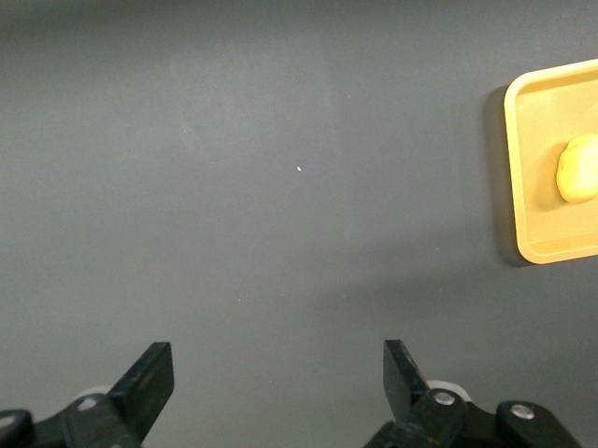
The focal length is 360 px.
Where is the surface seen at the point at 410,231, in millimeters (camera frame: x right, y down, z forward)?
(162, 6, 539)

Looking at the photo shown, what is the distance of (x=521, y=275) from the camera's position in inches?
21.50

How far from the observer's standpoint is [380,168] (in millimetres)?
526

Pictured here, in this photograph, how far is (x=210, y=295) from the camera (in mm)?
561

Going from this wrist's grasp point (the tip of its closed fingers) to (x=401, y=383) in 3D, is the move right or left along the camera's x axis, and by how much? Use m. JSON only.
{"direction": "right", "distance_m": 0.044}

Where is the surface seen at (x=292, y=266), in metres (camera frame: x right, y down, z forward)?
(-0.014, 0.058, 0.552)

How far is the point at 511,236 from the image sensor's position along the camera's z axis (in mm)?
537

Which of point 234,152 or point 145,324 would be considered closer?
point 234,152

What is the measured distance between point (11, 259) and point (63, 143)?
7.95 inches

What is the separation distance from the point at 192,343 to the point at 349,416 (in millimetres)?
283

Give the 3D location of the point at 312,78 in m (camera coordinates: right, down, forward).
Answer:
(0.015, -0.211, 0.509)

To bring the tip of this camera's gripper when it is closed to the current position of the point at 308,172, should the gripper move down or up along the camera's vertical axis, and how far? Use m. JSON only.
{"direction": "up", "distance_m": 0.144}

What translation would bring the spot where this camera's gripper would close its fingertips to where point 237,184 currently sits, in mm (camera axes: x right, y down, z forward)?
(-84, -127, 370)

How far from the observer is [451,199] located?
53.1 cm

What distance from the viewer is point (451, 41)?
49.7 centimetres

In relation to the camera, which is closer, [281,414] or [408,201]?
[408,201]

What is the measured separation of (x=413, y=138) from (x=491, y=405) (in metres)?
0.445

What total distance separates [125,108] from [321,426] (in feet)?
1.904

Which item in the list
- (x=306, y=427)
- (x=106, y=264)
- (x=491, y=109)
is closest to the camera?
(x=491, y=109)

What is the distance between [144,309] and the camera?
1.861 feet

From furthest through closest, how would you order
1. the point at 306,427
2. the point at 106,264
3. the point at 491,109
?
the point at 306,427 → the point at 106,264 → the point at 491,109

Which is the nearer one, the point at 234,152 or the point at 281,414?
the point at 234,152

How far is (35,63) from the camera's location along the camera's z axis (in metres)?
0.513

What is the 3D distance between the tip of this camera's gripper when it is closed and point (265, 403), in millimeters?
482

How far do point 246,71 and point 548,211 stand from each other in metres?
0.483

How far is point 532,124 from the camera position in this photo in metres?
0.508

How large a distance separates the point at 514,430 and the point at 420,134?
1.574ft
